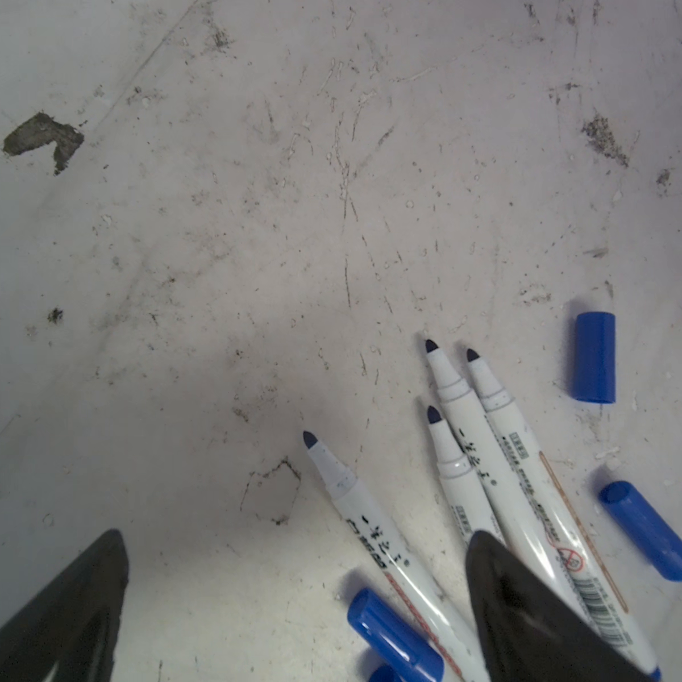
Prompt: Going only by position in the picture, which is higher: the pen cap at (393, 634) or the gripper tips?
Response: the gripper tips

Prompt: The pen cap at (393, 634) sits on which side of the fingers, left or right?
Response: right

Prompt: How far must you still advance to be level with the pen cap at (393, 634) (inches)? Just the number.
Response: 0.7

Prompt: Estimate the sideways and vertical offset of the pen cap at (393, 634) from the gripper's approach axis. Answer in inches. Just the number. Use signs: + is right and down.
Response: (1.4, 2.5)

